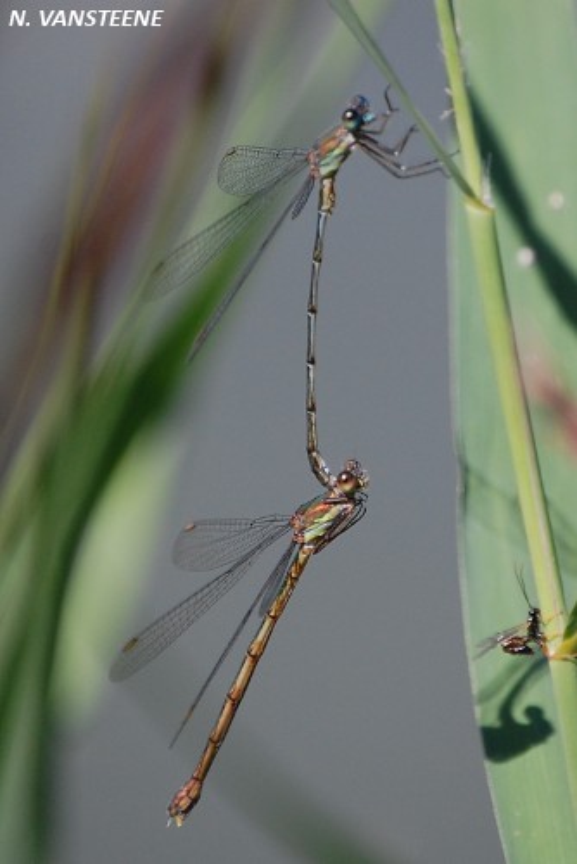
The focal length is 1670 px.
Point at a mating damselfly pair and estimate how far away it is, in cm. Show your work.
Position in the image: (339, 489)
Endpoints: (178, 821), (360, 95)
Size in pixels = sqrt((360 - 178)^2 + (821 - 95)^2) = 748 px
Actual size ≈ 7.6 cm
Distance = focal length * actual size / size in pixels = 1670 * 7.6 / 748 = 17.0 cm
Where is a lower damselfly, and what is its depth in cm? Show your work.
Position in the image: (266, 602)
Endpoints: (170, 819), (349, 460)
Size in pixels = sqrt((349 - 170)^2 + (819 - 460)^2) = 401 px
Actual size ≈ 4.1 cm
Distance = focal length * actual size / size in pixels = 1670 * 4.1 / 401 = 17.1 cm
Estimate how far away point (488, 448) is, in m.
0.14
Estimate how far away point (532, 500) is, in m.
0.12
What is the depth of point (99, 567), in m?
0.15
